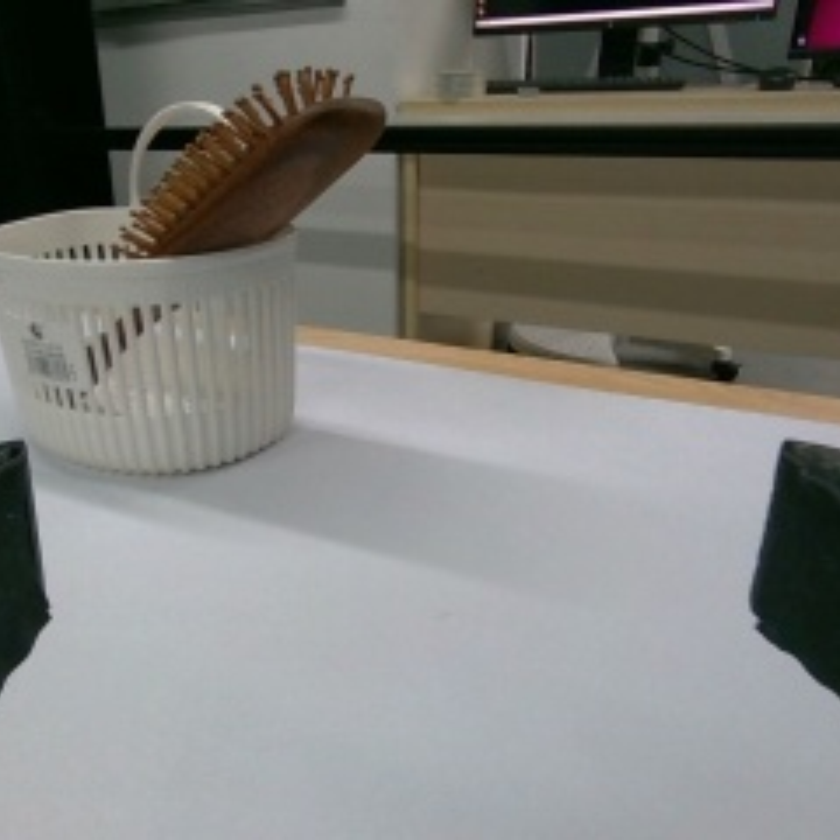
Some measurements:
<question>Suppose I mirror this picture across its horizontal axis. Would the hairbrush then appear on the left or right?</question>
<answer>Left</answer>
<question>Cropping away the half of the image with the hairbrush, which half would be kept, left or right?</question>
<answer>Right</answer>
